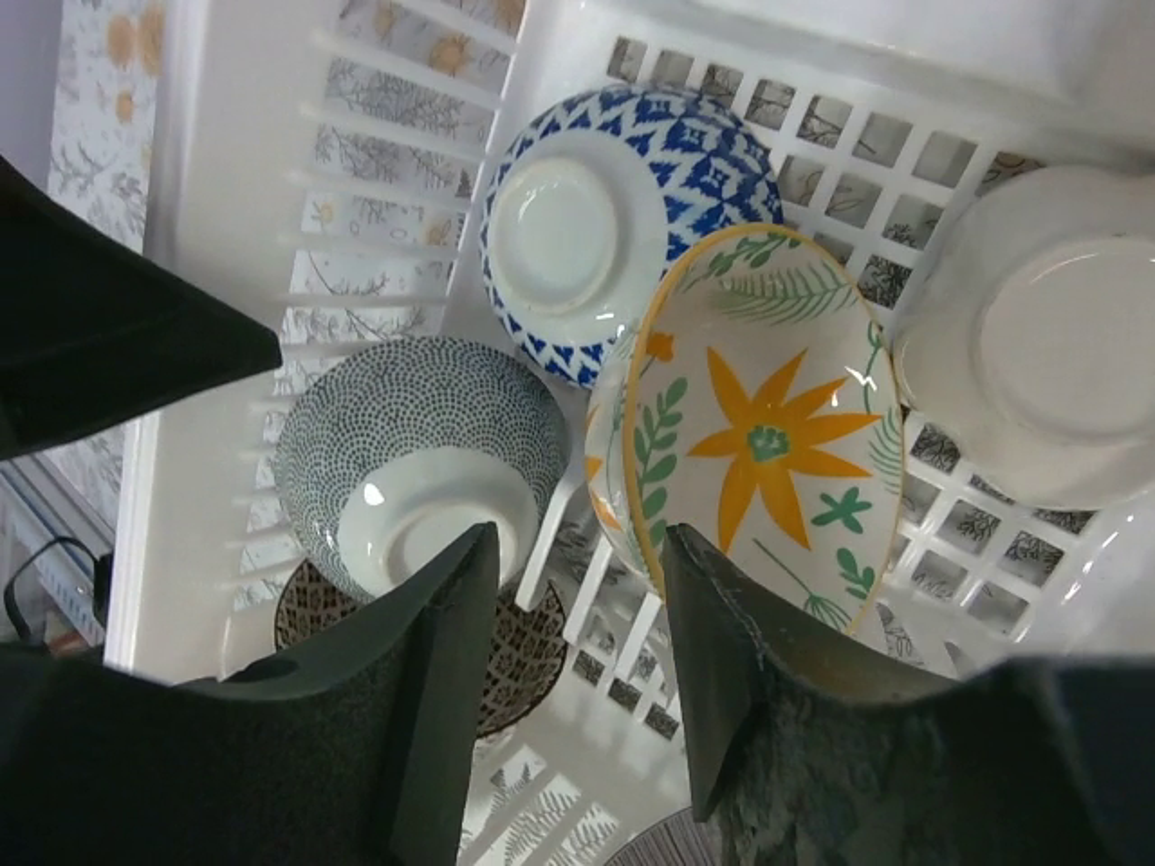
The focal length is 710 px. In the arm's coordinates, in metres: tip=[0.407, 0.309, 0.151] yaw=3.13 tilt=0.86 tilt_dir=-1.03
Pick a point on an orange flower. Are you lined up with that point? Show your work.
Orange flower: at (771, 437)
Where the gripper would land if it went straight down: (682, 480)
Gap right in the image ≈ 0.014 m
Gap up in the image ≈ 0.008 m
Image right, in the arm's axes = (cos(yaw), sin(yaw)) = (cos(3.13), sin(3.13)) = (-1.000, 0.012)
Image up, in the arm's axes = (-sin(yaw), cos(yaw)) = (-0.012, -1.000)
Move = gap right × image right + gap up × image up = 0.014 × (-1.000, 0.012) + 0.008 × (-0.012, -1.000) = (-0.014, -0.008) m
Goal = tip + move = (0.407, 0.309) + (-0.014, -0.008) = (0.393, 0.301) m
Distance to move = √((-0.014)² + (-0.008)²) = 0.016 m
Lined up (within 0.02 m)? 0.016 < 0.02, so yes
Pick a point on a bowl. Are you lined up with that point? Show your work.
Bowl: at (627, 172)
Where the gripper would land if it went straight down: (682, 480)
Gap right in the image ≈ -0.033 m
Gap up in the image ≈ 0.089 m
Image right, in the arm's axes = (cos(yaw), sin(yaw)) = (cos(3.13), sin(3.13)) = (-1.000, 0.012)
Image up, in the arm's axes = (-sin(yaw), cos(yaw)) = (-0.012, -1.000)
Move = gap right × image right + gap up × image up = -0.033 × (-1.000, 0.012) + 0.089 × (-0.012, -1.000) = (0.032, -0.089) m
Goal = tip + move = (0.407, 0.309) + (0.032, -0.089) = (0.439, 0.220) m
Distance to move = √(0.032² + (-0.089)²) = 0.095 m
Lined up (within 0.02 m)? 0.095 ≥ 0.02, so no
